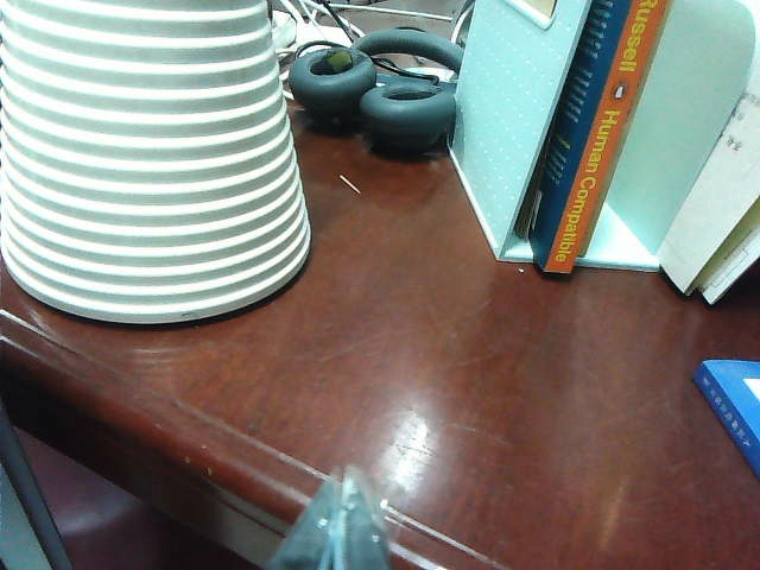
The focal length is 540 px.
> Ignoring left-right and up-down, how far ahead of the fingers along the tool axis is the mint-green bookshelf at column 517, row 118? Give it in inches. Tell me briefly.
Something like 11.4 inches.
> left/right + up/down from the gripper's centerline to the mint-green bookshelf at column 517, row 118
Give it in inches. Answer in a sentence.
Translate 3.3 inches to the right and 1.2 inches up.
